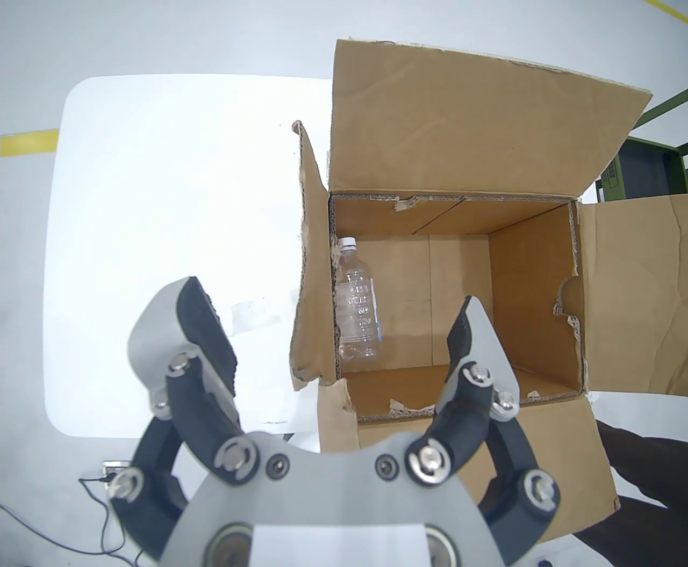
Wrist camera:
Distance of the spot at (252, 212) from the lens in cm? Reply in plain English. Looks like 41.2 centimetres.
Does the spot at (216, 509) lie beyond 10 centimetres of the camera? No.
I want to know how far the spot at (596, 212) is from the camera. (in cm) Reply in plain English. It's about 28.1 centimetres away.
